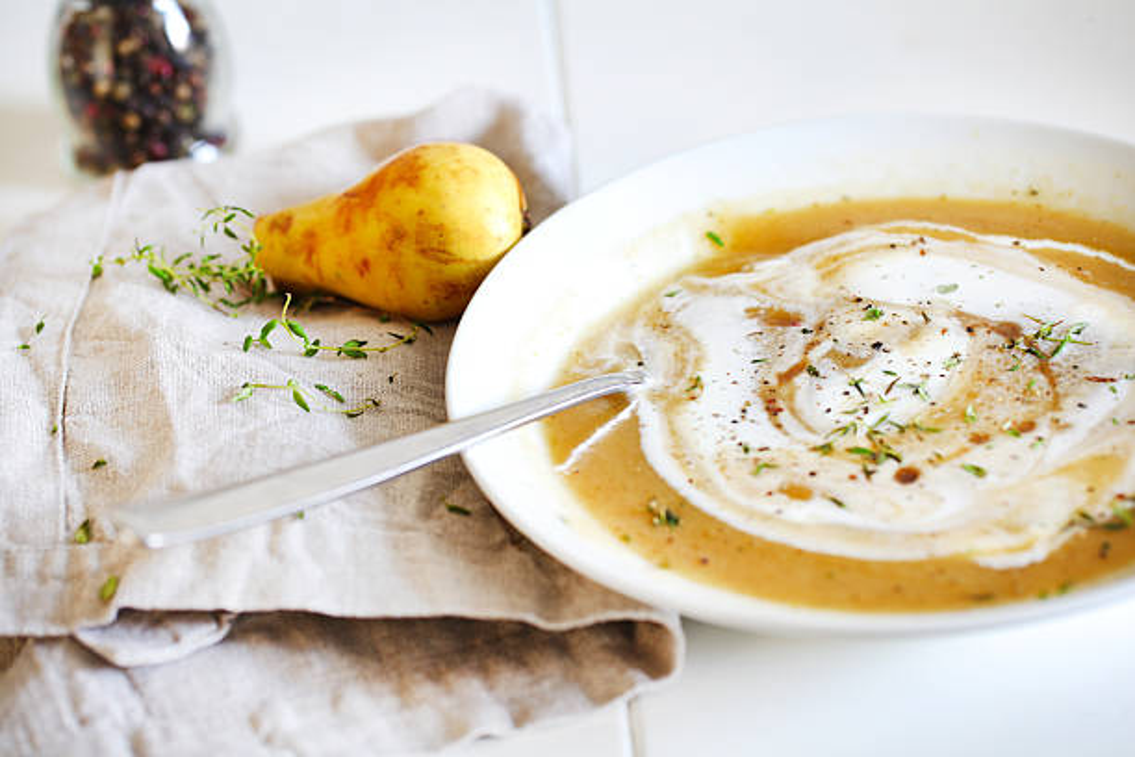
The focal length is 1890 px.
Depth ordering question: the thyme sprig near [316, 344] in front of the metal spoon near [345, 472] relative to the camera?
No.
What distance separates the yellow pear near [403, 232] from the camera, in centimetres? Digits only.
59.6
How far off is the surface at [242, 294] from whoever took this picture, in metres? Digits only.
0.646
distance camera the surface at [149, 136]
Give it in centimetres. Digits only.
73.3
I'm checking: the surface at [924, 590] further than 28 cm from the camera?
Yes.
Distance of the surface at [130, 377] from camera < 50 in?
Yes.
